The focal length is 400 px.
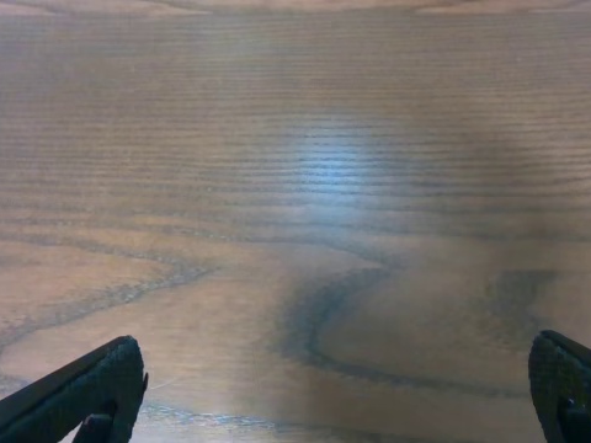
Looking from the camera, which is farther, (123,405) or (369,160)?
(369,160)

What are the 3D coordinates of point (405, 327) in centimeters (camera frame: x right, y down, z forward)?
(4.9, 4.7, 17.3)

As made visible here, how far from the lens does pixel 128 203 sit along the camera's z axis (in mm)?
214

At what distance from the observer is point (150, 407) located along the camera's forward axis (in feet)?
0.56

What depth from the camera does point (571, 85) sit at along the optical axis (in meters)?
0.22

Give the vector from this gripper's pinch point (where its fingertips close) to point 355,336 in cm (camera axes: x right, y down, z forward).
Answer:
(1.9, 1.6, 7.9)

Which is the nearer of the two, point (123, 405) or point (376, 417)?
point (123, 405)

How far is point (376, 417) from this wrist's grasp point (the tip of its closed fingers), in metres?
0.08

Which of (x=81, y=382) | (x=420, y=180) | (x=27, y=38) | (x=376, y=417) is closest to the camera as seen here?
(x=81, y=382)

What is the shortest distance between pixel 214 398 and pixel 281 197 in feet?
0.32

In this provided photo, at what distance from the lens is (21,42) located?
0.27m

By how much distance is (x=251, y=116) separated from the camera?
9.12 inches

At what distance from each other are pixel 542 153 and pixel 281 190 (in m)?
0.14

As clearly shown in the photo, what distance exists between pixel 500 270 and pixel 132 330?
0.17 meters

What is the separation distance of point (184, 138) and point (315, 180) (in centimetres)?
8.0

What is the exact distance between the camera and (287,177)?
212 millimetres

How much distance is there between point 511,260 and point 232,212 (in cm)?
13.8

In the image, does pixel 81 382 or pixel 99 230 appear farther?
pixel 99 230

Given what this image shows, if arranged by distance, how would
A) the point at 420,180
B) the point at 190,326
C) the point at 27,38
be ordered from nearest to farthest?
the point at 190,326, the point at 420,180, the point at 27,38

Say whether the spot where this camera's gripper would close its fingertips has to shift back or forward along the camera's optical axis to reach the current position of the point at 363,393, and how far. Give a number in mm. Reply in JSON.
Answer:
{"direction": "forward", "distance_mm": 69}

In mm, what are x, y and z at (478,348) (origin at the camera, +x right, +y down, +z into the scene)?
(79, 55, 166)

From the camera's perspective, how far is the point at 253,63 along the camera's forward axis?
0.25m

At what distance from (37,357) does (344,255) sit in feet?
0.47

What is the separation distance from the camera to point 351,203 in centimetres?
20.2

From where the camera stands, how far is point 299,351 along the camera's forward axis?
0.569 ft

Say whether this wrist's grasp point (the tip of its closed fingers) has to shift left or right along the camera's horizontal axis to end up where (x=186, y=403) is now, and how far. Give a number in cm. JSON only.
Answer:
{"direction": "left", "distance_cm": 5.2}

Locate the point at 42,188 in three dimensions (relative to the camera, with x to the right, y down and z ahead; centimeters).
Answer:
(-13.4, -1.7, 22.3)
